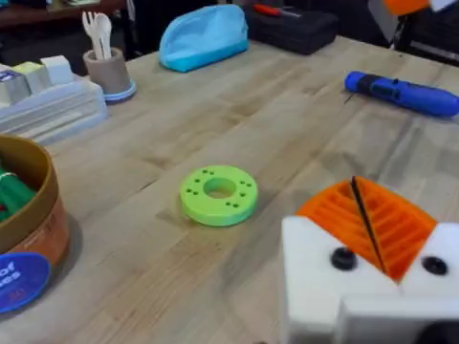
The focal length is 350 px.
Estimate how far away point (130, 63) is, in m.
0.70
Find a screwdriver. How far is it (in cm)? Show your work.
Position in the image: (402, 94)
Opposite edges: (406, 108), (412, 83)
Span in the image = sqrt((412 - 406)^2 + (108 - 83)^2) = 26 px
Physical span ≈ 4.4 cm
Depth = focal length * physical span / span in the image = 350 * 4.4 / 26 = 59.2 cm
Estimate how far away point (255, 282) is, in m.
0.33
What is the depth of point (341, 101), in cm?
63.5
